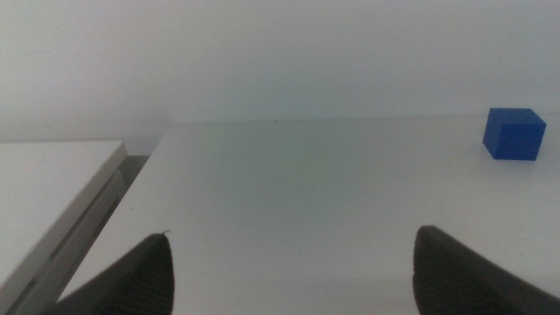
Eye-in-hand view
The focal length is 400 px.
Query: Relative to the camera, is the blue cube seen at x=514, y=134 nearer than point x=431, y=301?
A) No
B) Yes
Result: A
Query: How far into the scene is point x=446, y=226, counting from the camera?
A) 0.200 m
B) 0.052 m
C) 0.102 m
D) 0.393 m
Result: D
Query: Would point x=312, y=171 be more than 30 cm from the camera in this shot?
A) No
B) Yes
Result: B
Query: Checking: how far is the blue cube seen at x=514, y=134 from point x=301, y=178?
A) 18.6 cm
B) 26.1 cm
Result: B
